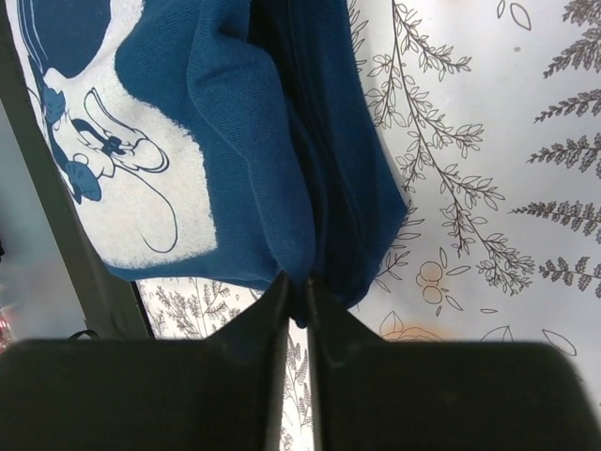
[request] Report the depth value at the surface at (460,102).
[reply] In camera coordinates, the surface at (460,102) has a depth of 0.124 m.
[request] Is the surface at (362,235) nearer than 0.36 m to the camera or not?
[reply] yep
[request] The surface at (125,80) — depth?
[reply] The depth of the surface at (125,80) is 0.145 m.
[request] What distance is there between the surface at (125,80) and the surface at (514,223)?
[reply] The segment joining the surface at (125,80) and the surface at (514,223) has a length of 0.156 m.
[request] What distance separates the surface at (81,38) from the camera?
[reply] The distance between the lens and the surface at (81,38) is 0.163 m.
